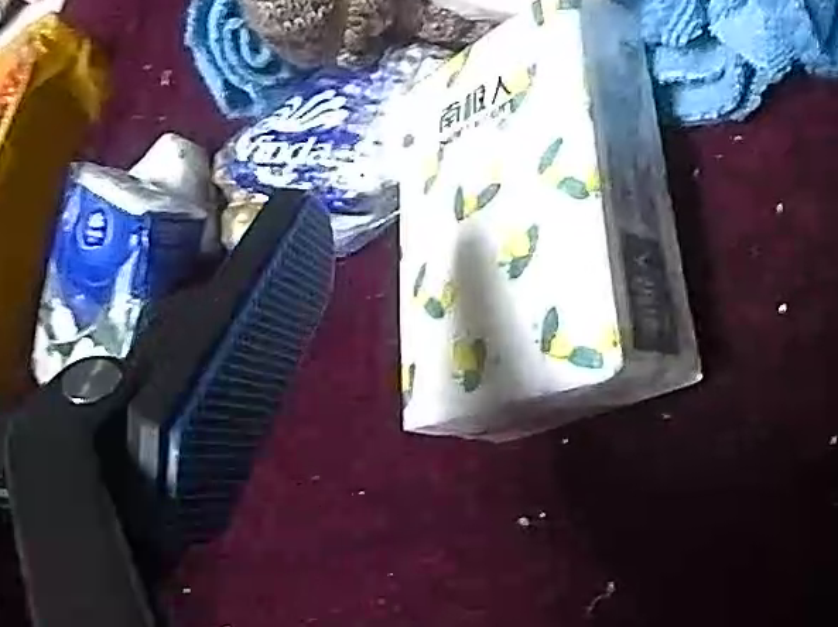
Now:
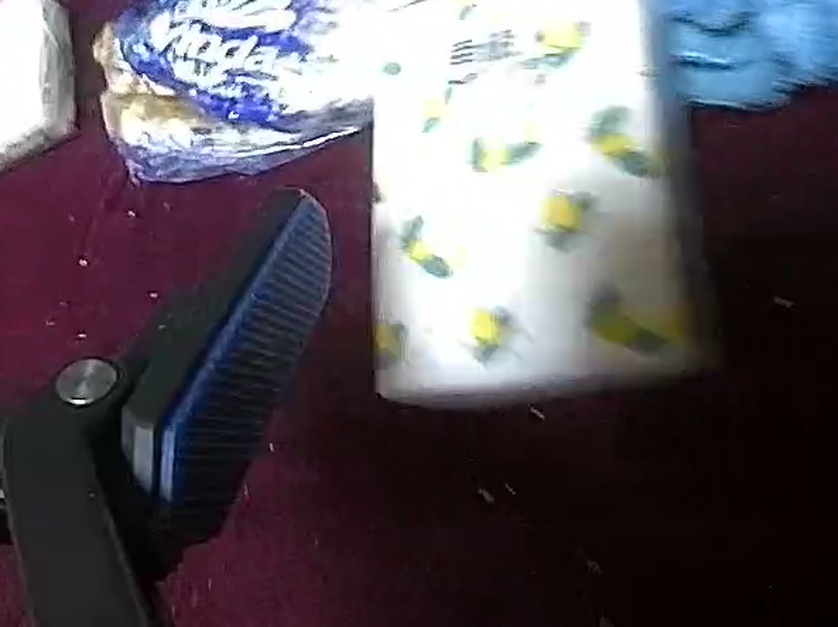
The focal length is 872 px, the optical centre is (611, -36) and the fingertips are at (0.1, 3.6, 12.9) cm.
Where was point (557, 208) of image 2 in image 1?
[512, 241]
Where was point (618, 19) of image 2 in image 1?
[562, 55]
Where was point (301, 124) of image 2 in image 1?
[368, 206]
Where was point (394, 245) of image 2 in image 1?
[410, 294]
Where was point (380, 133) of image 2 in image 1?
[403, 199]
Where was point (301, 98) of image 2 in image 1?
[356, 182]
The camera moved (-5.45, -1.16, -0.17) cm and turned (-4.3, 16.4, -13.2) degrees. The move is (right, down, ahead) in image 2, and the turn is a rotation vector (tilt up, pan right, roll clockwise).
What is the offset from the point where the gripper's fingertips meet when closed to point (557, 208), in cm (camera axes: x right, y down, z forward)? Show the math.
Same point in image 1: (512, 241)
Lens distortion: small
Corrected for the turn = (512, 241) rotated by (4.3, -16.4, 13.2) degrees = (190, 130)
Disparity in x = 190 - 557 = -367 px
Pixels from centre = 190 - 611 = -421 px
Depth = (focal length * move right - pixels from centre * move ahead) / disparity = (872 * (-5.45) - (-421) * (-0.17)) / (-367) = (-4752.4 - 71.57) / (-367) = -4823.97 / (-367) = 13.1 cm
Right of the camera = (x - centre x) * depth / focal length = (557 - 611) * 13.1 / 872 = -0.8 cm
Down from the camera = (y - centre y) * depth / focal length = (208 - (-36)) * 13.1 / 872 = 3.7 cm
Offset = (right, down, depth) - fingertips = (-0.8, 3.7, 13.1) - (0.1, 3.6, 12.9) = (-0.9, 0.1, 0.2) cm
Between the fingers? yes
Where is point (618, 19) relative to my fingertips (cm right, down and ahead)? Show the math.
Same point in image 1: (562, 55)
Lens distortion: small
Corrected for the turn = (562, 55) rotated by (4.3, -16.4, 13.2) degrees = (290, -51)
Disparity in x = 290 - 618 = -328 px
Pixels from centre = 290 - 611 = -321 px
Depth = (focal length * move right - pixels from centre * move ahead) / disparity = (872 * (-5.45) - (-321) * (-0.17)) / (-328) = (-4752.4 - 54.57) / (-328) = -4806.97 / (-328) = 14.7 cm
Right of the camera = (x - centre x) * depth / focal length = (618 - 611) * 14.7 / 872 = 0.1 cm
Down from the camera = (y - centre y) * depth / focal length = (19 - (-36)) * 14.7 / 872 = 0.9 cm
Offset = (right, down, depth) - fingertips = (0.1, 0.9, 14.7) - (0.1, 3.6, 12.9) = (0.0, -2.7, 1.8) cm
Between the fingers? no
